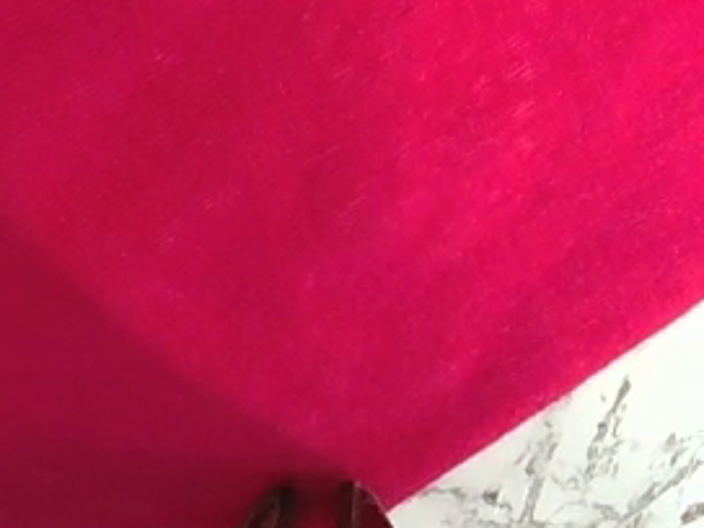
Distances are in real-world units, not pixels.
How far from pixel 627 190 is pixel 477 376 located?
3.2 cm

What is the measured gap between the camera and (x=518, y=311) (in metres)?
0.139

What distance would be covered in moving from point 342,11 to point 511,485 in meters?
0.096

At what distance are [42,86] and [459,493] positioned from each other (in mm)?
100

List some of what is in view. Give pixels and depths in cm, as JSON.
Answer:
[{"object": "cloth", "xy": [128, 148], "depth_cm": 10.5}]

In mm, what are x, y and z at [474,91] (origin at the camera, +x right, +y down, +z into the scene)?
(14, -19, 117)

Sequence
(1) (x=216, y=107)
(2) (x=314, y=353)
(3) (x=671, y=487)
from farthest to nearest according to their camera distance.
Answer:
(3) (x=671, y=487) > (2) (x=314, y=353) > (1) (x=216, y=107)

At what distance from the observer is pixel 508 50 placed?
0.115 metres

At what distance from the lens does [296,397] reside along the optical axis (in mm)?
133

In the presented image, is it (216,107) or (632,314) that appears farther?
(632,314)

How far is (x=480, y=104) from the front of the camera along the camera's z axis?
0.386 feet

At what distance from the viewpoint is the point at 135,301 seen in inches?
4.52

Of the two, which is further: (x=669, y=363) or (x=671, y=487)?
(x=671, y=487)

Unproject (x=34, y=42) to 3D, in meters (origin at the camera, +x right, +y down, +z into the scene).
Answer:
(-0.029, -0.020, 0.095)

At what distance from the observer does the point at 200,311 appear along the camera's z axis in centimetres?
11.9

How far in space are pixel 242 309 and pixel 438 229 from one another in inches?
1.02

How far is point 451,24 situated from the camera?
4.36 inches

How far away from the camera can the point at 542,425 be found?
0.165 m
